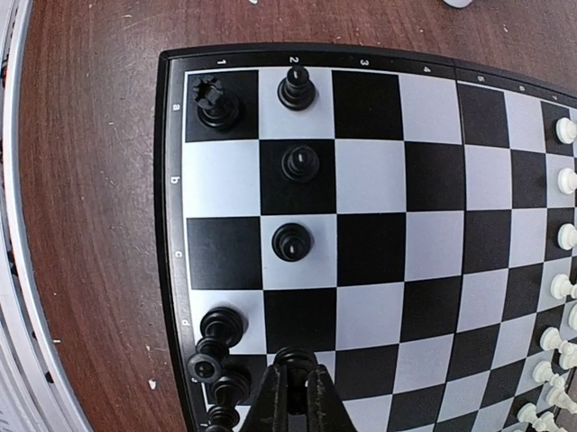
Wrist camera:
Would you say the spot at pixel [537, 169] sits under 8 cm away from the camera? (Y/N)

N

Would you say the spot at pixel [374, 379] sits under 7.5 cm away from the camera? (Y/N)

N

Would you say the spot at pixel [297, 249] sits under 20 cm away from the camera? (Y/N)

Y

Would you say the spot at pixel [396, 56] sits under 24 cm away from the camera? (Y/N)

Y

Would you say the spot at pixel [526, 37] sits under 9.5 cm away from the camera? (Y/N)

N

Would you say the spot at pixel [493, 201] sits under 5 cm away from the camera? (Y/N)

N

